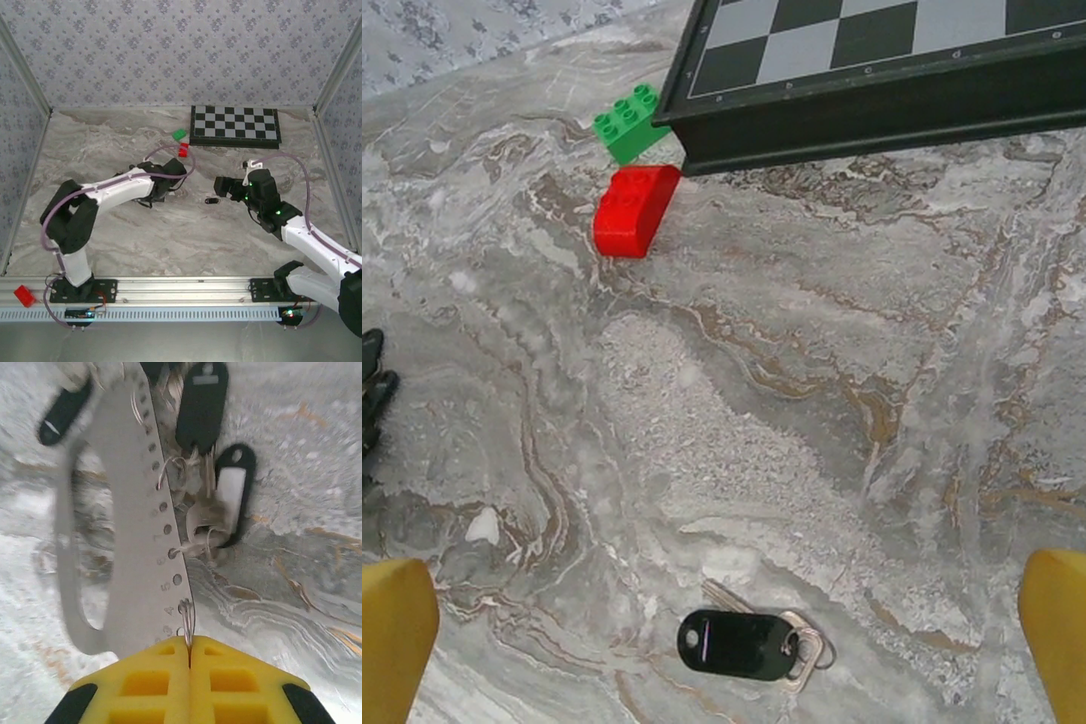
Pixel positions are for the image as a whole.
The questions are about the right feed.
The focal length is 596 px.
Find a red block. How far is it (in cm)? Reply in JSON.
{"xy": [634, 211], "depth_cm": 33.4}
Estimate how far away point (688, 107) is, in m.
0.324
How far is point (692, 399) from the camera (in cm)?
28.3
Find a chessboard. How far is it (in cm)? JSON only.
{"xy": [918, 55], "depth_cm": 27.6}
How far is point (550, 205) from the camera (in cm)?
40.0
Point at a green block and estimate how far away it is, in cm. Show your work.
Position in the image: (630, 122)
Edges: (616, 101), (650, 146)
Size in pixels = sqrt((650 - 616)^2 + (146 - 101)^2) = 56 px
Physical size ≈ 3.8 cm
Distance = focal length * physical size / size in pixels = 596 * 3.8 / 56 = 40.4 cm
